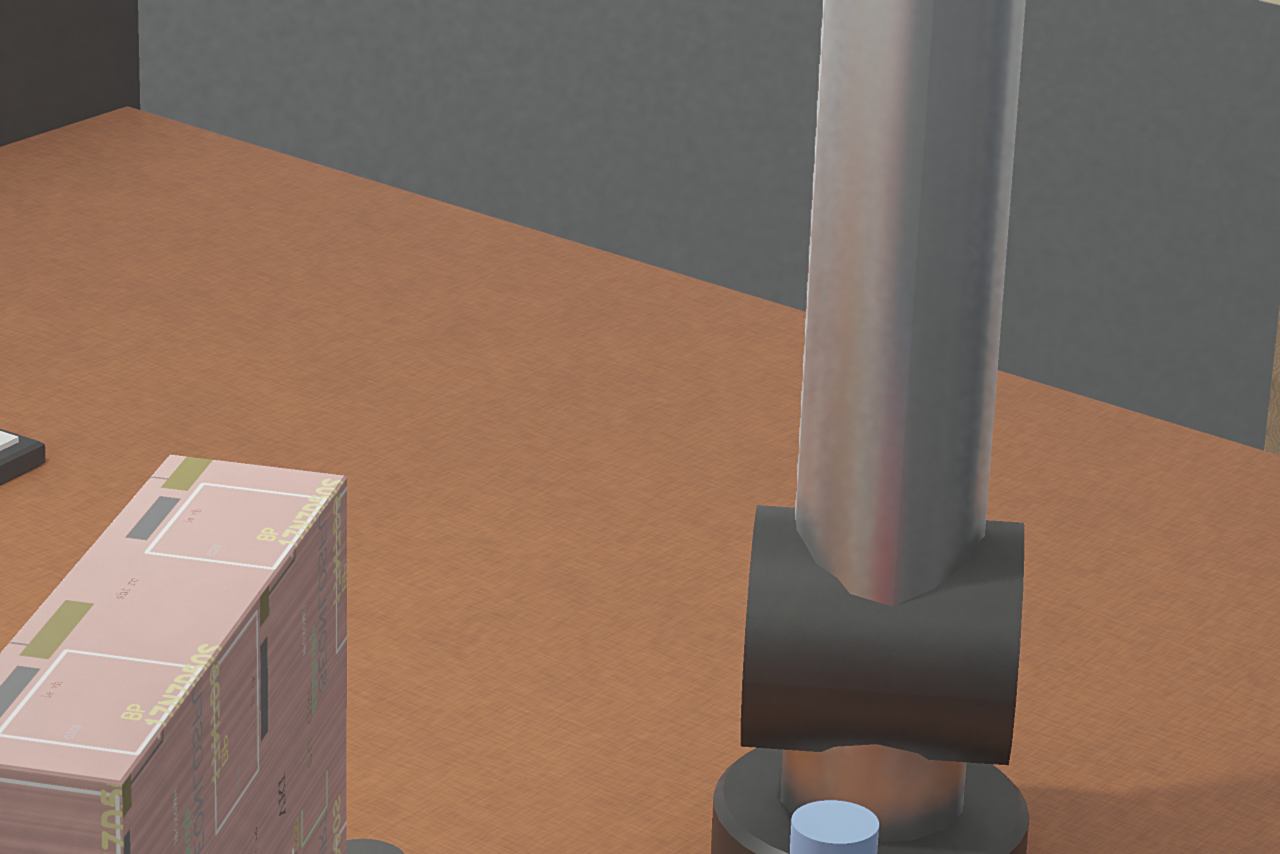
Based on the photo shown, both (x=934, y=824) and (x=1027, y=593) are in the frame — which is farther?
(x=1027, y=593)

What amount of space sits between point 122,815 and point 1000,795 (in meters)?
0.66

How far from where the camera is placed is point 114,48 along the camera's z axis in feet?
7.89

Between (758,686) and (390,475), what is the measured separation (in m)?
0.48

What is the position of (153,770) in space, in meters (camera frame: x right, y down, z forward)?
(-0.127, 0.089, 0.959)

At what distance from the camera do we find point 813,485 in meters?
1.45

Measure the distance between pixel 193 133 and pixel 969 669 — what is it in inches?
41.96

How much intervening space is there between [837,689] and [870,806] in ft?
0.20

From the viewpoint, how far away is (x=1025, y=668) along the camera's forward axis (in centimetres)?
171.5

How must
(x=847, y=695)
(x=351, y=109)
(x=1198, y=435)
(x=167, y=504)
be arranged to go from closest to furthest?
(x=167, y=504), (x=847, y=695), (x=1198, y=435), (x=351, y=109)

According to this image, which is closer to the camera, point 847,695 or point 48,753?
point 48,753

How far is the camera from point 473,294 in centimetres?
213.5

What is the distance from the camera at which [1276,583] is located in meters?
1.81

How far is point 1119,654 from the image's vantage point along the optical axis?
5.683ft

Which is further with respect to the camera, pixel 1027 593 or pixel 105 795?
pixel 1027 593

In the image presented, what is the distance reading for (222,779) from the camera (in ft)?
3.35

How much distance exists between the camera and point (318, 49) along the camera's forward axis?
5.66 meters

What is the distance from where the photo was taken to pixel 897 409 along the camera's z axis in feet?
4.65

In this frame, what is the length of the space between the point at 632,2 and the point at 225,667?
499.7cm

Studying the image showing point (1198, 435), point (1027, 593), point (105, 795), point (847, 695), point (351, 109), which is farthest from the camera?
point (351, 109)

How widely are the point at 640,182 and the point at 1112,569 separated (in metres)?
3.36

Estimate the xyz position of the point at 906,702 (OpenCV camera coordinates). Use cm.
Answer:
(10.5, 10.9, 145.2)

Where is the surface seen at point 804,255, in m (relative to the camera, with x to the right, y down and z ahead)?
(0.219, -0.228, 4.900)
